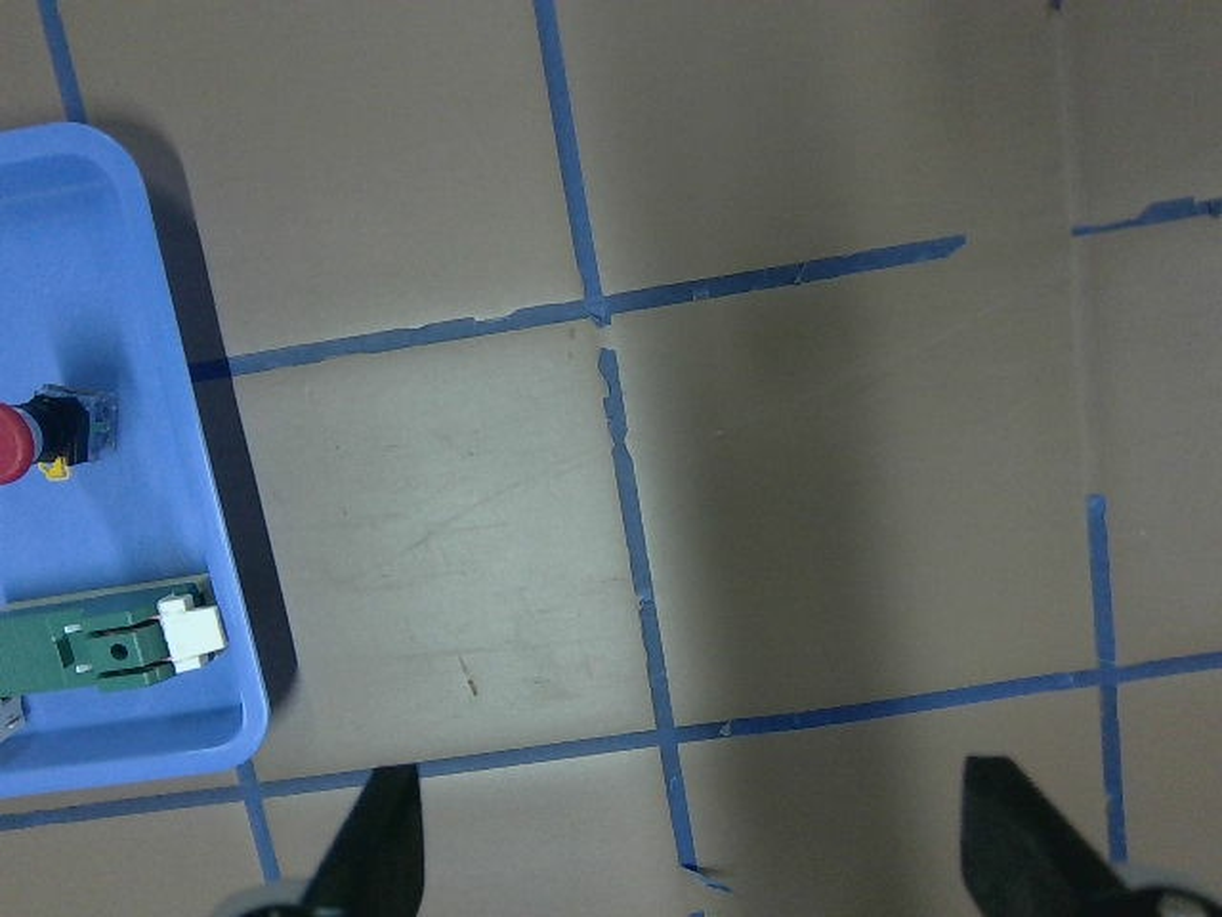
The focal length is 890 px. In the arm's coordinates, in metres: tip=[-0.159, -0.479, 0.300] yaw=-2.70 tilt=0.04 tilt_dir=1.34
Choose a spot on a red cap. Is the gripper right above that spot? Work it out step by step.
Red cap: at (14, 430)
Spot straight below the gripper: (659, 485)
Gap right in the image ≈ -0.288 m
Gap up in the image ≈ 0.042 m
Image right, in the arm's axes = (cos(yaw), sin(yaw)) = (cos(-2.70), sin(-2.70)) = (-0.904, -0.427)
Image up, in the arm's axes = (-sin(yaw), cos(yaw)) = (0.427, -0.904)
Move = gap right × image right + gap up × image up = -0.288 × (-0.904, -0.427) + 0.042 × (0.427, -0.904) = (0.278, 0.085) m
Target = tip + move = (-0.159, -0.479) + (0.278, 0.085) = (0.119, -0.394) m
Distance to move = √(0.278² + 0.085²) = 0.291 m
Lined up (within 0.02 m)? 0.291 ≥ 0.02, so no
